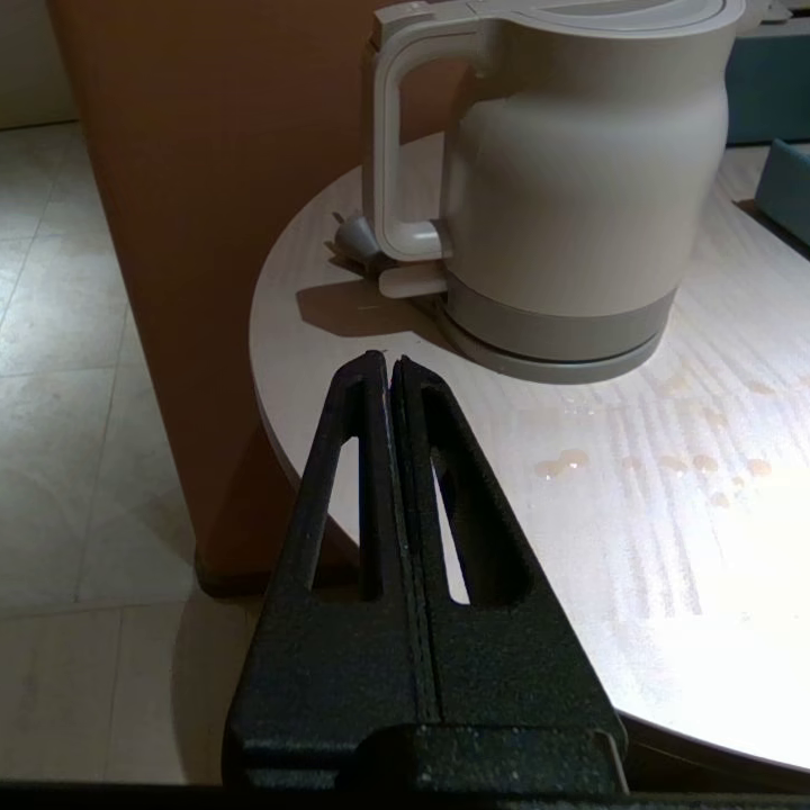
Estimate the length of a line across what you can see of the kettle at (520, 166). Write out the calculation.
True size ≈ 16.3 cm
Opposite edges: (365, 137), (703, 202)
Size in the image = sqrt((703 - 365)^2 + (202 - 137)^2) = 344 px
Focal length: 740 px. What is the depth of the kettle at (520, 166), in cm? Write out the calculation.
Distance = focal length * true size / size in the image = 740 * 16.3 / 344 = 35.1 cm
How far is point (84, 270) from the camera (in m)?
1.345
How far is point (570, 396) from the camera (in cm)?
39.3
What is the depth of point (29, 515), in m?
0.919
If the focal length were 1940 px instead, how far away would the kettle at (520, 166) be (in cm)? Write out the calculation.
Distance = focal length * true size / size in the image = 1940 * 16.3 / 344 = 91.9 cm
